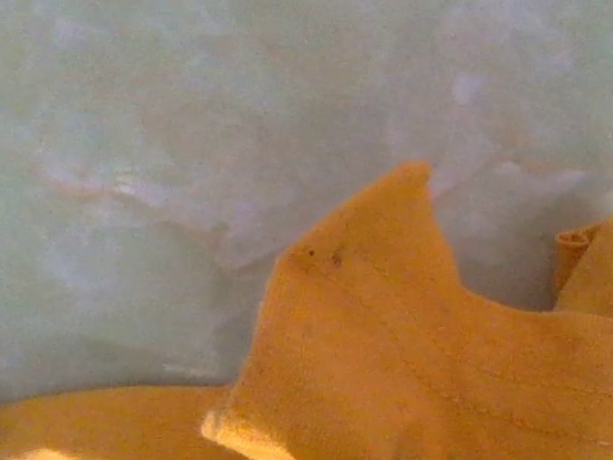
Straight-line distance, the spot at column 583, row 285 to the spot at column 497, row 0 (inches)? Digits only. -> 3
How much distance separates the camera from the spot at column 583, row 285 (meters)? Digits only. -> 0.13
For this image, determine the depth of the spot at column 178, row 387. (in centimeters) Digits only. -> 15
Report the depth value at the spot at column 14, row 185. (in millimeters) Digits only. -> 142
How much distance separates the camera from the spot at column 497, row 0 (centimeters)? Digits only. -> 13
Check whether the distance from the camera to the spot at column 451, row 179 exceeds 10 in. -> No.
